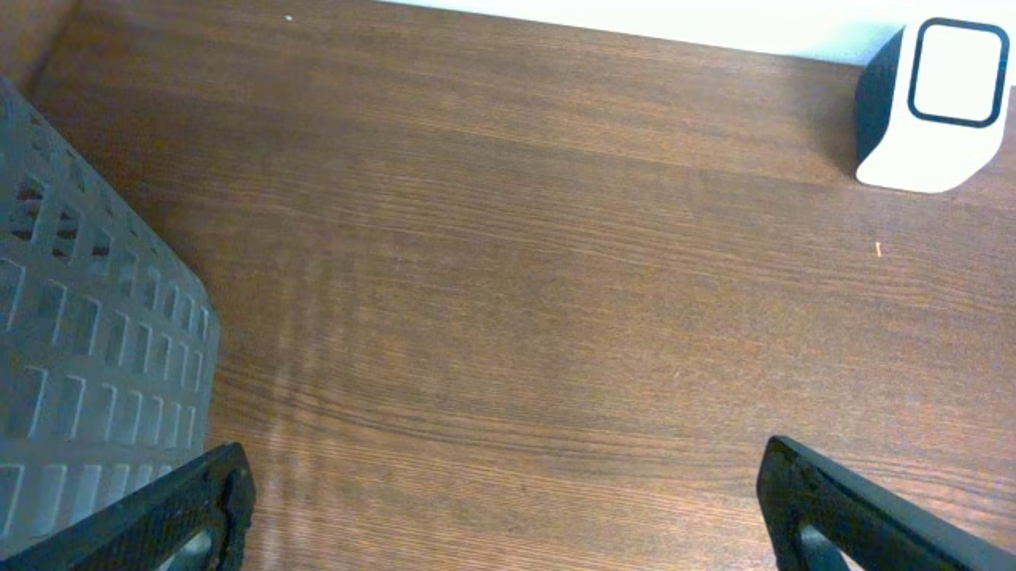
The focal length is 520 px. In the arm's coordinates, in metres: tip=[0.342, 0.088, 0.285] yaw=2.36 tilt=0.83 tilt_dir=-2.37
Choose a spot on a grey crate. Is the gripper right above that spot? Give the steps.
Grey crate: pixel (107, 316)
Going straight down, the gripper lands at: (499, 482)
Error right in the image ≈ -0.203 m
Error up in the image ≈ 0.076 m
Image right, in the arm's axes = (cos(yaw), sin(yaw)) = (cos(2.36), sin(2.36)) = (-0.710, 0.704)
Image up, in the arm's axes = (-sin(yaw), cos(yaw)) = (-0.704, -0.710)
Move = error right × image right + error up × image up = -0.203 × (-0.710, 0.704) + 0.076 × (-0.704, -0.710) = (0.091, -0.197) m
Goal = tip + move = (0.342, 0.088) + (0.091, -0.197) = (0.433, -0.109) m
Length of the move = √(0.091² + (-0.197)²) = 0.217 m
Lined up (within 0.02 m)? 0.217 ≥ 0.02, so no
